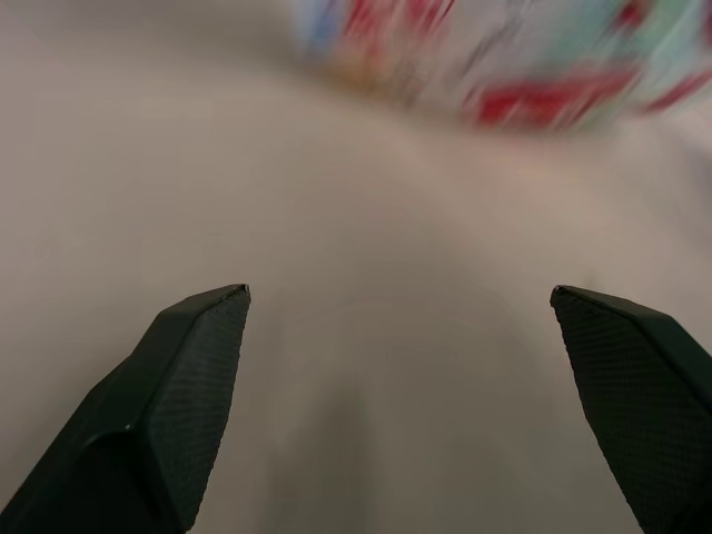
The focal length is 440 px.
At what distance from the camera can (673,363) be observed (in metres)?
0.064

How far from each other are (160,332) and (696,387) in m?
0.080

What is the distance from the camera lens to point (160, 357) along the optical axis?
0.210ft

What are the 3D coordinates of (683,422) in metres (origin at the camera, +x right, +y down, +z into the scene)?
(0.047, 0.022, 0.061)

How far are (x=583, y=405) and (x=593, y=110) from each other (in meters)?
0.204

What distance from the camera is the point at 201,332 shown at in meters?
0.073

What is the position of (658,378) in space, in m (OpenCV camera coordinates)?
(0.047, 0.017, 0.067)

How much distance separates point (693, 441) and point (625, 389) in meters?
0.015

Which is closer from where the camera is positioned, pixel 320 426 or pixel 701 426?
pixel 701 426

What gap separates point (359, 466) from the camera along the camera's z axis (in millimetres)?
109

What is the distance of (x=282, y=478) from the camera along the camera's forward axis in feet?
0.323

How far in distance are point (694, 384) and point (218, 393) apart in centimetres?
7.6

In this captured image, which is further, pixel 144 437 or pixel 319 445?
pixel 319 445

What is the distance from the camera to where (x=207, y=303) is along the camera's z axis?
0.079 m

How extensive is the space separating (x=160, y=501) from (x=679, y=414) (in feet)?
0.246

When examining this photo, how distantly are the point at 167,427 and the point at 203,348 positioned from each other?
0.050 ft

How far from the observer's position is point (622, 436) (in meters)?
0.074

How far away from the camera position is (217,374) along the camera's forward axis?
81 millimetres

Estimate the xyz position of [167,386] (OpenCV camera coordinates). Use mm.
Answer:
(-26, 16, 61)

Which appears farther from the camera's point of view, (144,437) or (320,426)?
(320,426)

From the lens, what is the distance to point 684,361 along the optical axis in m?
0.064
